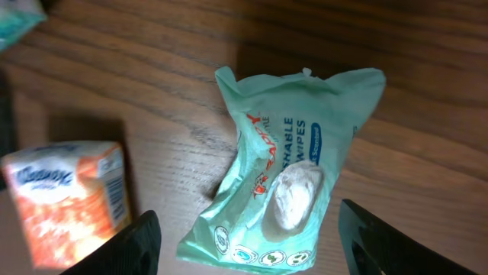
Which half of the frame is the worse place to drop a tool that must not touch the teal wipes pack at (x=17, y=14), right or left?
Left.
From the viewpoint of someone looking out from the camera, is the teal wipes pack at (x=17, y=14) on their right or left?
Left.
